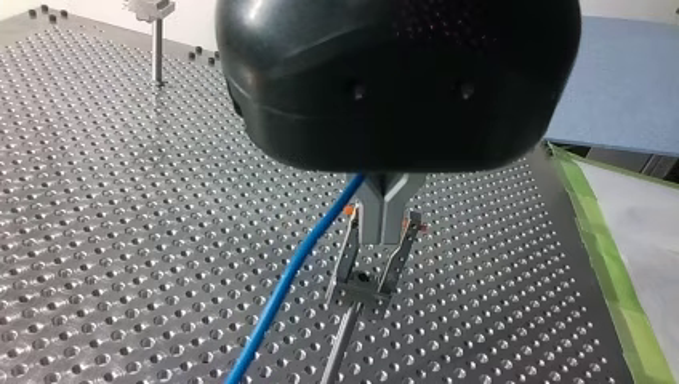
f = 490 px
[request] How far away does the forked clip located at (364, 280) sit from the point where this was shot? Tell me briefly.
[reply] Somewhere near 0.245 metres.
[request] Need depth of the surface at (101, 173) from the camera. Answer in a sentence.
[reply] That's 0.459 metres.
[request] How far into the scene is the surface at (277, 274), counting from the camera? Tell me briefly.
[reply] 0.405 metres from the camera.
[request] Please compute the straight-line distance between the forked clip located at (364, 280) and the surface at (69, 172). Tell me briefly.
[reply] Around 0.341 metres, point to point.
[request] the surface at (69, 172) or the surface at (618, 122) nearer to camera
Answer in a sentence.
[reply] The surface at (69, 172) is closer.
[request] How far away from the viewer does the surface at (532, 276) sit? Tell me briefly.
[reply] About 0.486 metres from the camera.
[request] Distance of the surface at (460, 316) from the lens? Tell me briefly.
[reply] Estimated at 0.415 metres.
